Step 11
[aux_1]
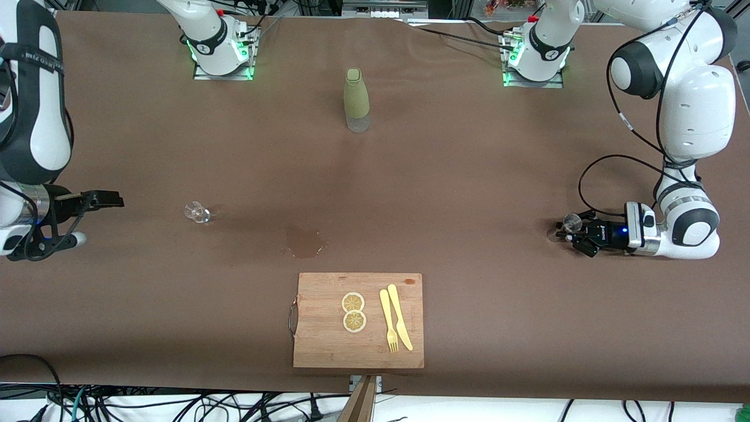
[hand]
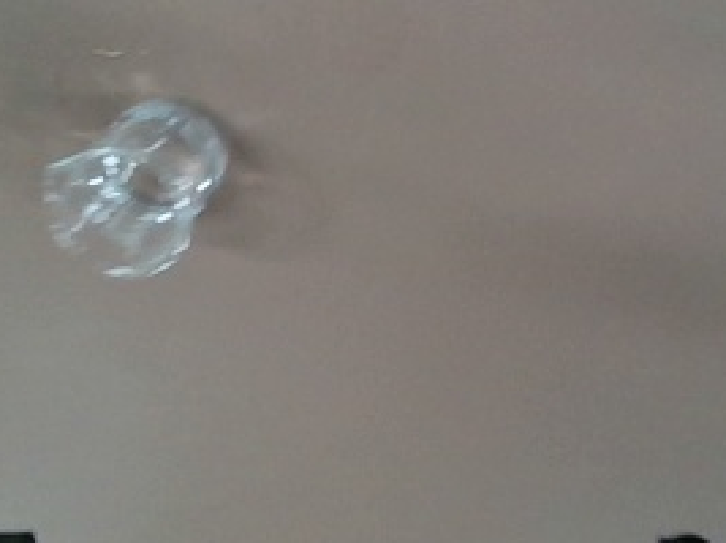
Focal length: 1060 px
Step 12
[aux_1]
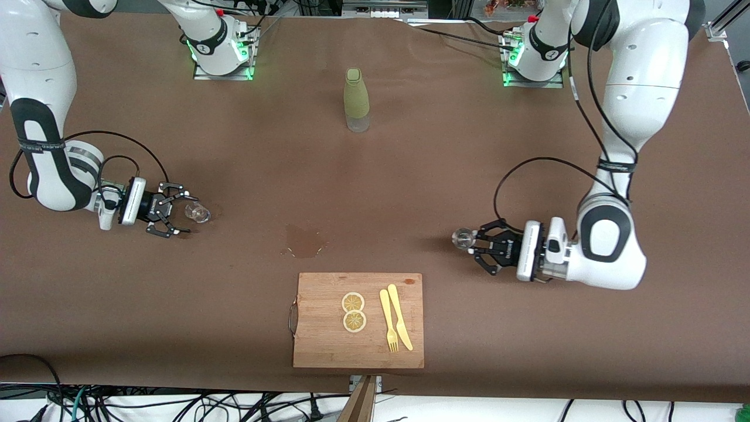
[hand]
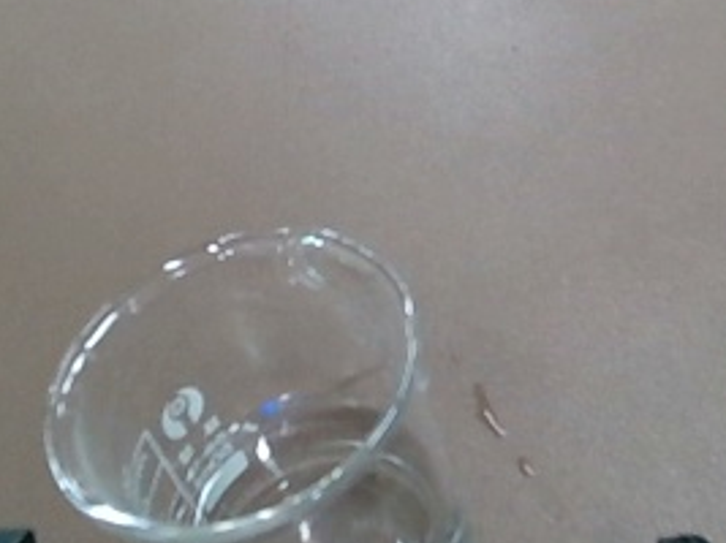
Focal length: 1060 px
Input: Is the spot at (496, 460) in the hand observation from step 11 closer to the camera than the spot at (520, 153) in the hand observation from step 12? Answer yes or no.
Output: No.
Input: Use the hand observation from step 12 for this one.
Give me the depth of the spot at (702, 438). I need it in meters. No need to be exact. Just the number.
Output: 0.18
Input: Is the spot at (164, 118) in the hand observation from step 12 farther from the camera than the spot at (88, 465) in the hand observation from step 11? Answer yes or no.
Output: No.
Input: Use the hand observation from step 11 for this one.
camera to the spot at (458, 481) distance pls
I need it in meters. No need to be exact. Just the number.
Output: 0.47
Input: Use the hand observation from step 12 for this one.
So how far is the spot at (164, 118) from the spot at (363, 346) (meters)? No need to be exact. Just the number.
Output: 0.10
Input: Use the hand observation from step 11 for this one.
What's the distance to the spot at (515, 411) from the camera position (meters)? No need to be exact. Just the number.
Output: 0.45
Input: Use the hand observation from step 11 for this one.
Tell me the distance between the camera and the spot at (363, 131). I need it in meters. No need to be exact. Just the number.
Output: 0.40
